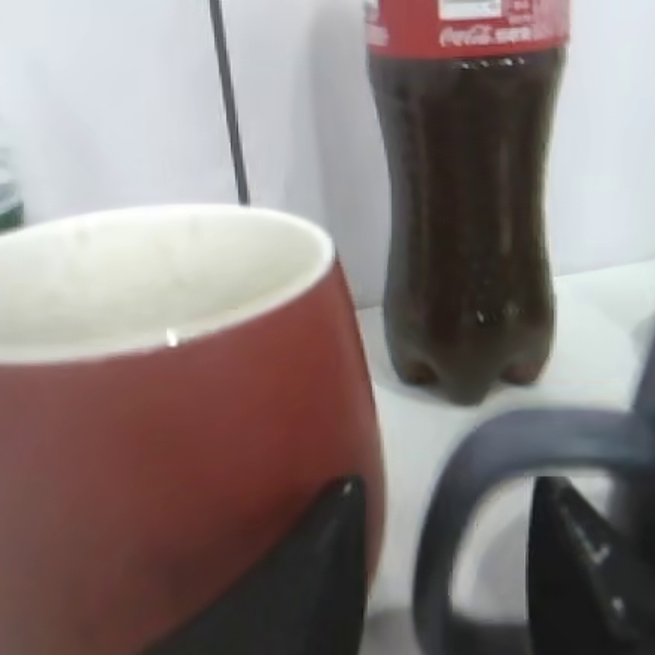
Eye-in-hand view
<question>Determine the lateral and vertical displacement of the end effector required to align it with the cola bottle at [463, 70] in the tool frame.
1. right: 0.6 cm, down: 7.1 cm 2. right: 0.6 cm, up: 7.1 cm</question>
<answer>2</answer>
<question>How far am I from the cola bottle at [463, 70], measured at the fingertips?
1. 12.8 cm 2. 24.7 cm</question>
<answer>1</answer>
